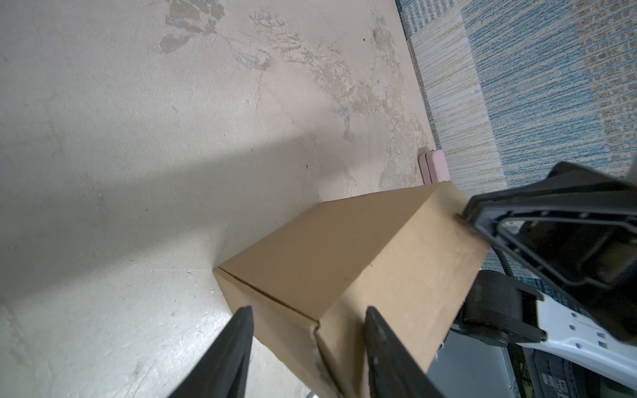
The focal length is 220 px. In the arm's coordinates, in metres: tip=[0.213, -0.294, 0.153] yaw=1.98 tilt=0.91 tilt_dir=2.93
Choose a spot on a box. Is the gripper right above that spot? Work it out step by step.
Box: at (388, 250)
Where the gripper would land: (308, 319)
Error right in the image ≈ 0.047 m
Error up in the image ≈ 0.026 m
Image right, in the arm's axes = (cos(yaw), sin(yaw)) = (cos(1.98), sin(1.98)) = (-0.398, 0.917)
Image up, in the arm's axes = (-sin(yaw), cos(yaw)) = (-0.917, -0.398)
Move = error right × image right + error up × image up = 0.047 × (-0.398, 0.917) + 0.026 × (-0.917, -0.398) = (-0.043, 0.033) m
New position = tip + move = (0.213, -0.294) + (-0.043, 0.033) = (0.170, -0.261) m
Length of the move = √((-0.043)² + 0.033²) = 0.054 m
Lined up (within 0.02 m)? 0.054 ≥ 0.02, so no
